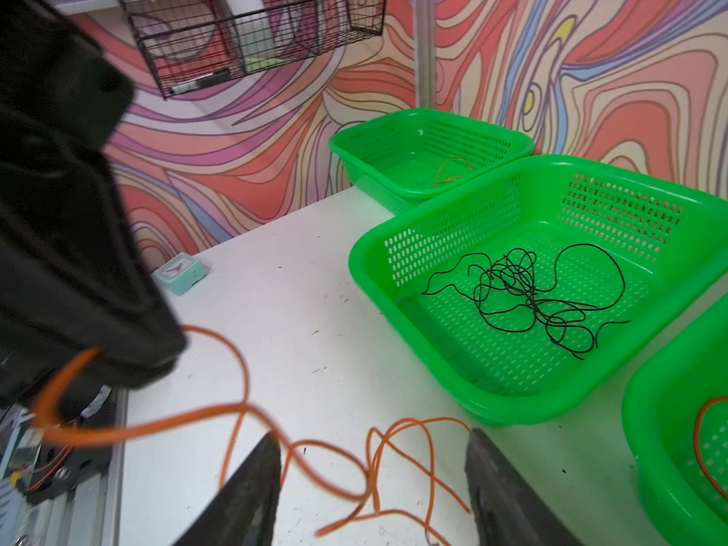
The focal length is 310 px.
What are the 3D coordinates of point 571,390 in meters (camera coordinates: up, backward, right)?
(-0.075, -0.205, 0.142)

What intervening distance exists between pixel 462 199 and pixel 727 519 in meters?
0.357

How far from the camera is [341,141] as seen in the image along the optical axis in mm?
692

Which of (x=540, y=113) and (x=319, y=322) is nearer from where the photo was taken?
(x=319, y=322)

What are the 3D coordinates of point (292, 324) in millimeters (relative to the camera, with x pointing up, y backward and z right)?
(-67, -427, -99)

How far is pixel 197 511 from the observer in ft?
0.922

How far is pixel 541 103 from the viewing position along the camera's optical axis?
537 millimetres

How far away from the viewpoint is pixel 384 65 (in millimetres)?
685

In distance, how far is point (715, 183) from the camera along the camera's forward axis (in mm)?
384

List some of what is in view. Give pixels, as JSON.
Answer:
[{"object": "black wire", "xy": [526, 292]}, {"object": "bright orange wire", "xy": [162, 427]}]

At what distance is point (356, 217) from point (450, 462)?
435mm

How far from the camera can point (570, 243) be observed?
444 mm

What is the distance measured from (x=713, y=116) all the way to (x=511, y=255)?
0.899 ft

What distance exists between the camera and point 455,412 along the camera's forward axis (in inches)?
11.99

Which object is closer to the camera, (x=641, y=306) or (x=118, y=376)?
(x=118, y=376)

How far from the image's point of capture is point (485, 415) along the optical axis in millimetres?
209

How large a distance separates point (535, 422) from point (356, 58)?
0.699 metres

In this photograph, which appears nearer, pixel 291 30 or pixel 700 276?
pixel 700 276
